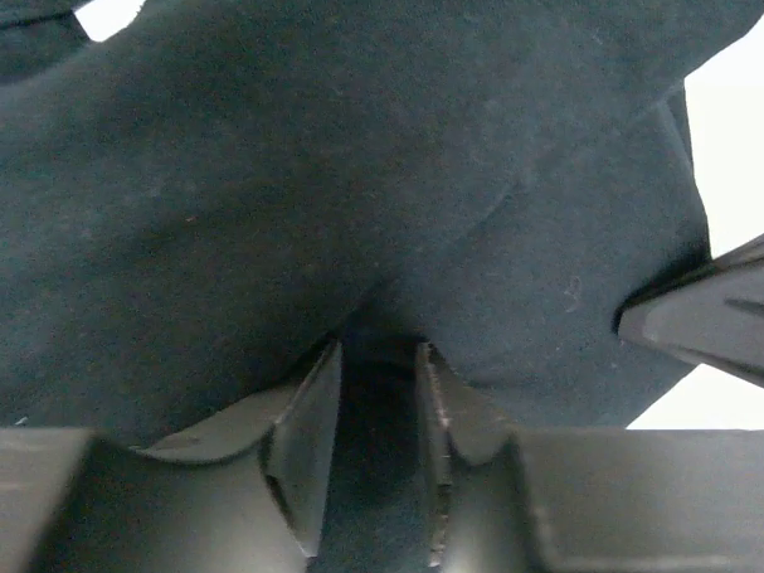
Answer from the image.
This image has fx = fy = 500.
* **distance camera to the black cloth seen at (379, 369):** 15.2 cm
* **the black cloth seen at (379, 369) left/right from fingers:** right 0.1 cm
